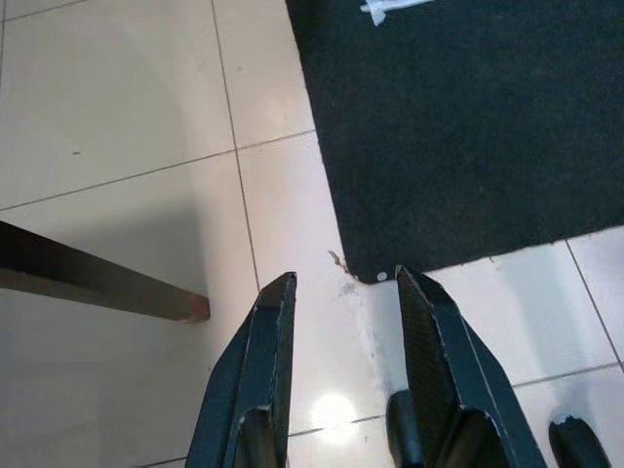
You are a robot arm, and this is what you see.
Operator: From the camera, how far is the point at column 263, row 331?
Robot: 8.1 centimeters
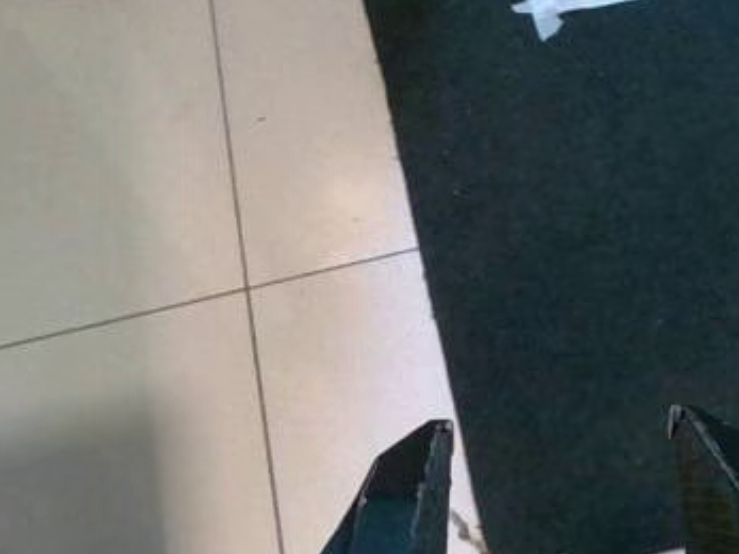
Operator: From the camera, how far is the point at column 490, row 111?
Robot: 90.9 centimeters
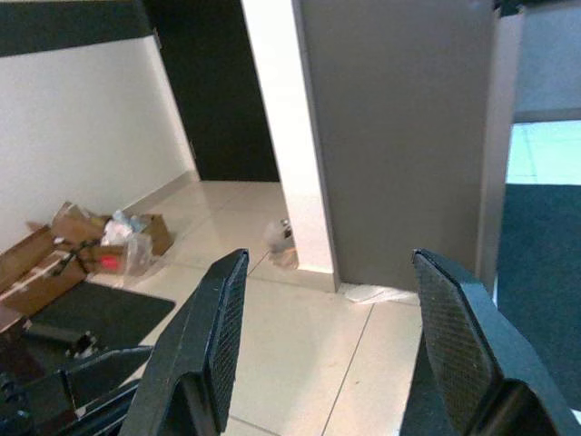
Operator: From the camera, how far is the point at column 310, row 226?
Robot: 124.2 centimeters
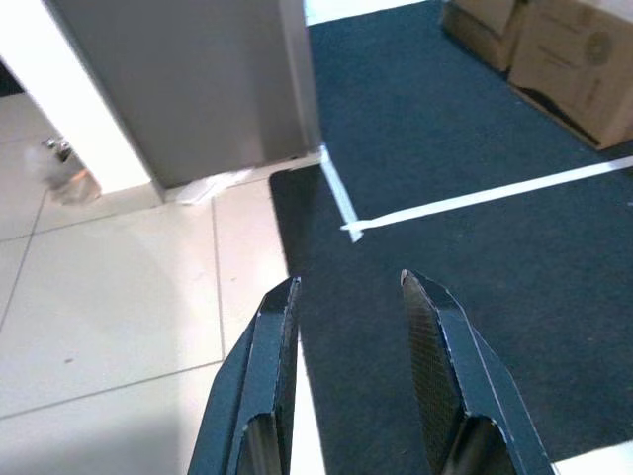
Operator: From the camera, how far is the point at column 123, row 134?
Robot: 99.5 centimeters
